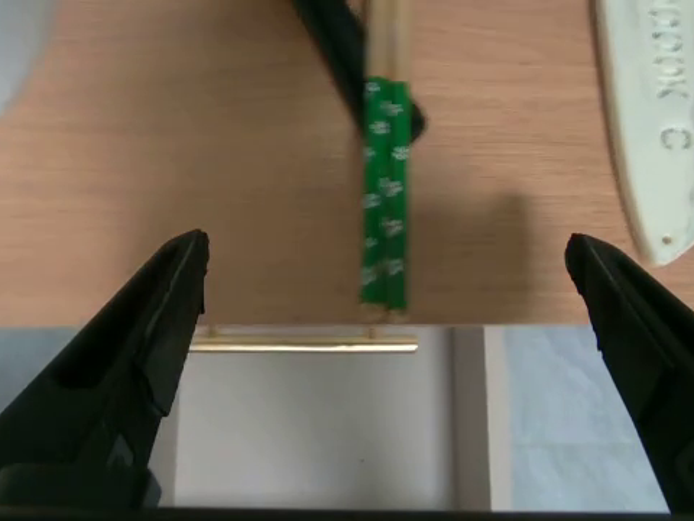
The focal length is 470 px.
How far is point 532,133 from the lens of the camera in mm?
187

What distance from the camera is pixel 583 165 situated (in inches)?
7.21

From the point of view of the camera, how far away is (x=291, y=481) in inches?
21.22

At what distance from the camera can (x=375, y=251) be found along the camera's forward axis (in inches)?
6.70

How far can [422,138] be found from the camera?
0.615ft

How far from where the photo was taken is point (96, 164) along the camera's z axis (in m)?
0.182

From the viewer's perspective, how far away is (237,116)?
18.7 cm

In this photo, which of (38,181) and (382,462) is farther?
(382,462)

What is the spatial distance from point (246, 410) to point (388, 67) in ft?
1.534

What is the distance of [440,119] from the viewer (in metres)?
0.189

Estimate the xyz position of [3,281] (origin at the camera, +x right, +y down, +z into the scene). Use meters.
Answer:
(-0.125, 0.008, 0.172)

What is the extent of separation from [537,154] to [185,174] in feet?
0.451

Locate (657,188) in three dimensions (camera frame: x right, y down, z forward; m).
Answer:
(0.118, -0.027, 0.177)

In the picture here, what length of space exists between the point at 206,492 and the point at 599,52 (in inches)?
22.01

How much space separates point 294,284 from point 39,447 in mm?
115

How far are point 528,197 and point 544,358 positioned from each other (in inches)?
32.85

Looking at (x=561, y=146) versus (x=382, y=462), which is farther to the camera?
(x=382, y=462)

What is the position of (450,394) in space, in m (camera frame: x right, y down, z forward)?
(0.120, 0.155, 0.544)

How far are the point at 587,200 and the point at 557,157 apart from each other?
21 mm

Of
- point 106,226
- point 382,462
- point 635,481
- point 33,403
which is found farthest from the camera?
point 635,481

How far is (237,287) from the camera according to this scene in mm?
175

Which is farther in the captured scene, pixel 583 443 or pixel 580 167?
pixel 583 443

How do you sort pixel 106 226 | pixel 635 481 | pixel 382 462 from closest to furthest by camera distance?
pixel 106 226 < pixel 382 462 < pixel 635 481
